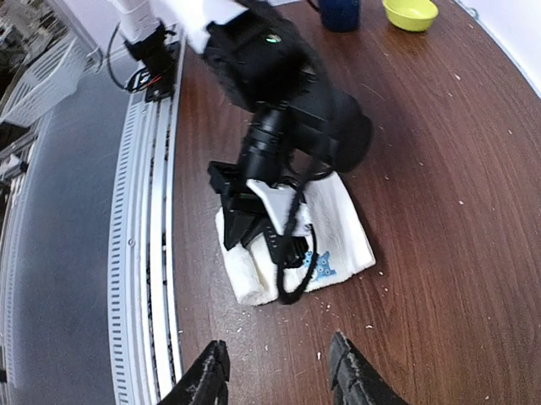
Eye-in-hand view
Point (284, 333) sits 322 millimetres from the camera.
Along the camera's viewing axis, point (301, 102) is 240 millimetres out.
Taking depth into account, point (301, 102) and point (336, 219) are 169 millimetres apart.
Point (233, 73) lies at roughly 228 millimetres from the camera.
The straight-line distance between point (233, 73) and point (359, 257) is 247 millimetres.
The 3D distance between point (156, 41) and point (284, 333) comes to 564 millimetres.
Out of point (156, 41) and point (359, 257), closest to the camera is point (359, 257).
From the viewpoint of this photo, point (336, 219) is 357 millimetres away.
